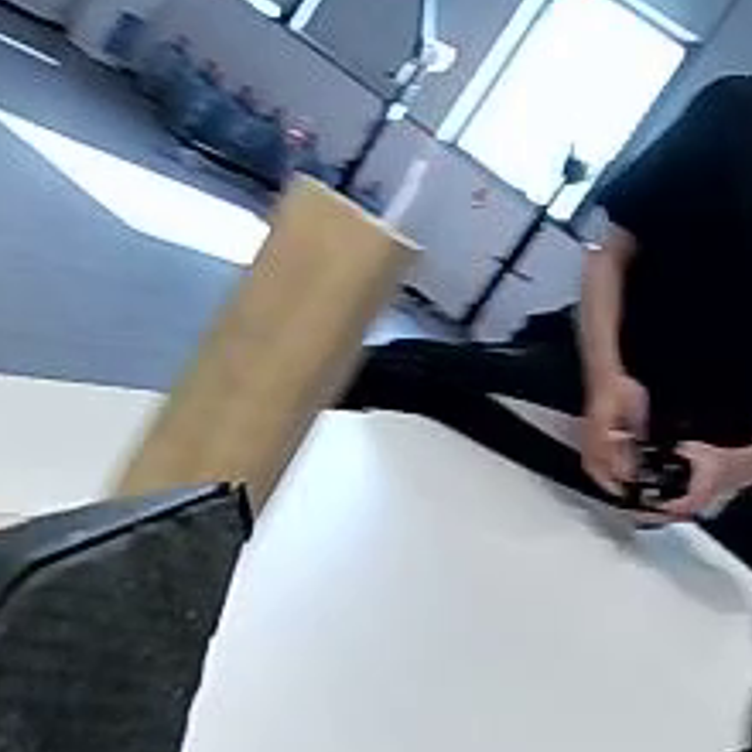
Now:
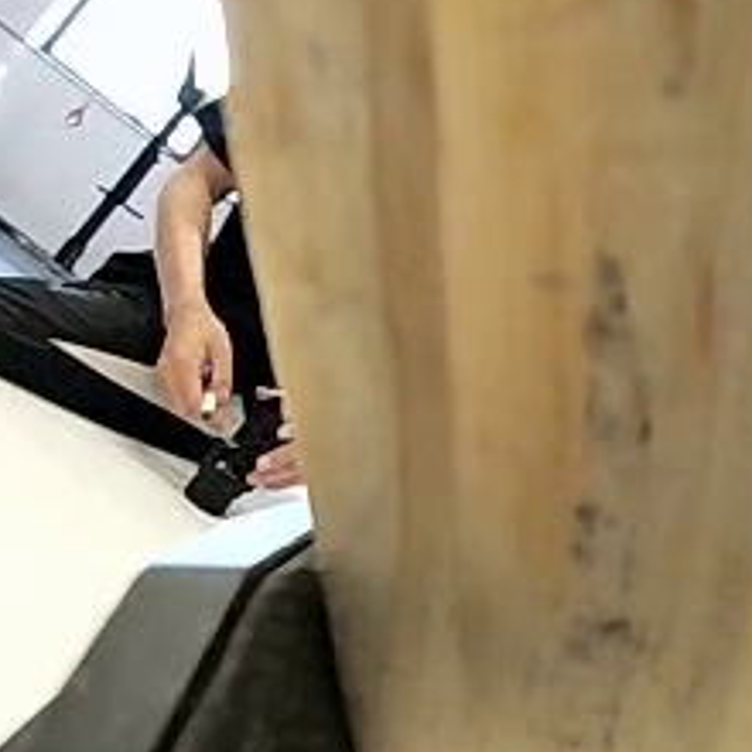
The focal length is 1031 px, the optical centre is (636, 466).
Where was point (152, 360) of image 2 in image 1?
[577, 412]
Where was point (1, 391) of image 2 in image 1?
[459, 440]
